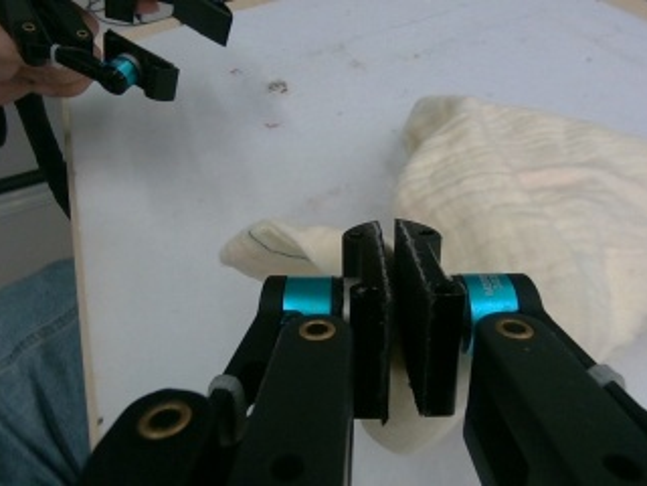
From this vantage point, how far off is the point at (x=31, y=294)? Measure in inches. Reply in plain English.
About 13.9 inches.
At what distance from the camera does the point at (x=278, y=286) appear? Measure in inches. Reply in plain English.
Close to 3.4 inches.
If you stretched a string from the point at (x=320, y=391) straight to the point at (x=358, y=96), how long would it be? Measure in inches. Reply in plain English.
13.0 inches or so.
